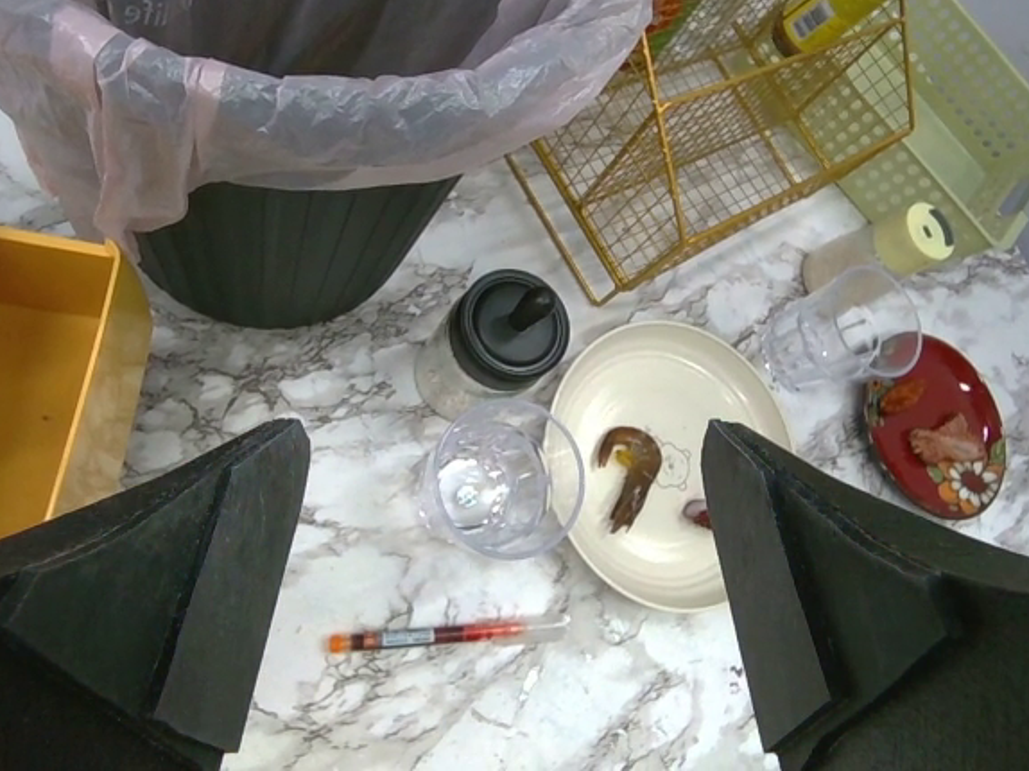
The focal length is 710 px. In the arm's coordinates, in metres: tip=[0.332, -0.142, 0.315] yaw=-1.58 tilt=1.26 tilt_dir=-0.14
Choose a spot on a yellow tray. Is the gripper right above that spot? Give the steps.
Yellow tray: pixel (52, 336)
Spot straight below the gripper: (341, 549)
Error right in the image ≈ -0.141 m
Error up in the image ≈ 0.077 m
Image right, in the arm's axes = (cos(yaw), sin(yaw)) = (cos(-1.58), sin(-1.58)) = (-0.009, -1.000)
Image up, in the arm's axes = (-sin(yaw), cos(yaw)) = (1.000, -0.009)
Move = error right × image right + error up × image up = -0.141 × (-0.009, -1.000) + 0.077 × (1.000, -0.009) = (0.078, 0.140) m
New position = tip + move = (0.332, -0.142) + (0.078, 0.140) = (0.410, -0.002) m
Length of the move = √(0.078² + 0.140²) = 0.160 m
Lined up (within 0.02 m)? 0.160 ≥ 0.02, so no
